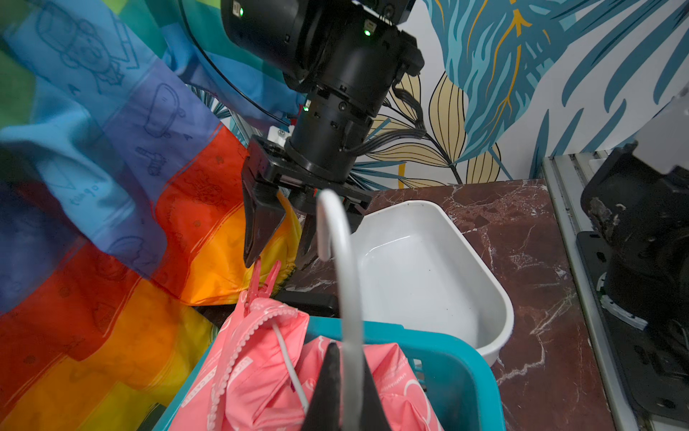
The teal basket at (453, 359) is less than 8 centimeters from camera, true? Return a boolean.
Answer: False
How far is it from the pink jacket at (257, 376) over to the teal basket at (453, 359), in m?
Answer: Around 0.133 meters
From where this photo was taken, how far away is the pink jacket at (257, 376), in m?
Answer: Around 0.149 meters
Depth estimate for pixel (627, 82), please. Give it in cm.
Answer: Around 37.8 centimeters
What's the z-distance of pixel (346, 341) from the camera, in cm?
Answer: Around 7.5 centimeters
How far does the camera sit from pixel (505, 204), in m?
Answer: Around 0.425 meters
